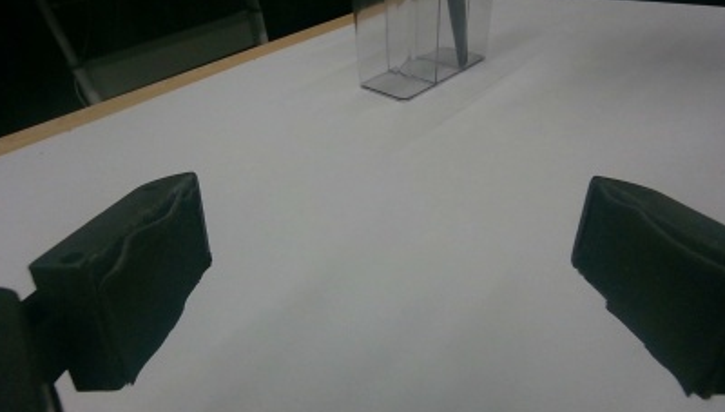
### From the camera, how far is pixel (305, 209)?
24.3cm

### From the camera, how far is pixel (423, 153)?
28.1cm

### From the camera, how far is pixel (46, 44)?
131.7cm

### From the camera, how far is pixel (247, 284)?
20.0cm

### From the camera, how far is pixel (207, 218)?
24.2cm

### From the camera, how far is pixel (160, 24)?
158.8cm

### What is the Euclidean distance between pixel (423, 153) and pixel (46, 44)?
159.9cm

